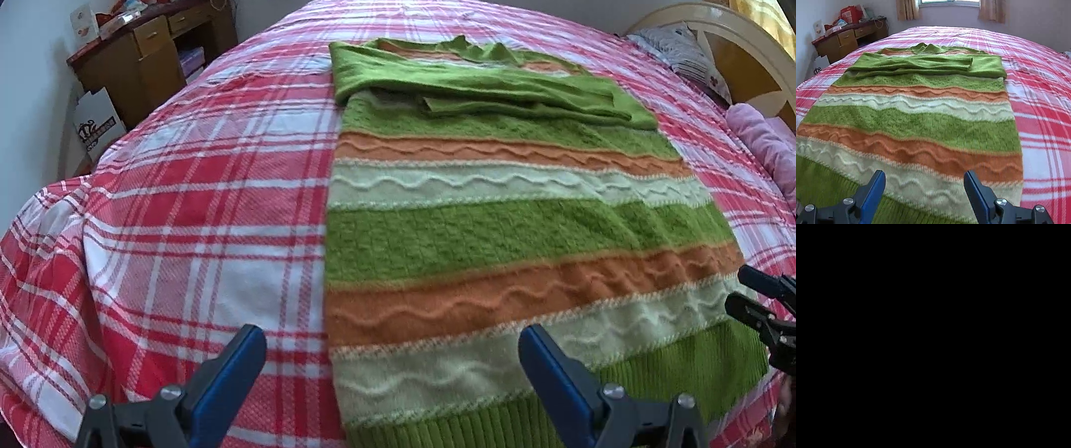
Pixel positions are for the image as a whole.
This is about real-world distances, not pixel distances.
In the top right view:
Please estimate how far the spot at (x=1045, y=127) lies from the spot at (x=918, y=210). 9 in
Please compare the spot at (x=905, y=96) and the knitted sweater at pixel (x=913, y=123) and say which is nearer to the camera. the knitted sweater at pixel (x=913, y=123)
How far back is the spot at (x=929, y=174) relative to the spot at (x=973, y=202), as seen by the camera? 2 in
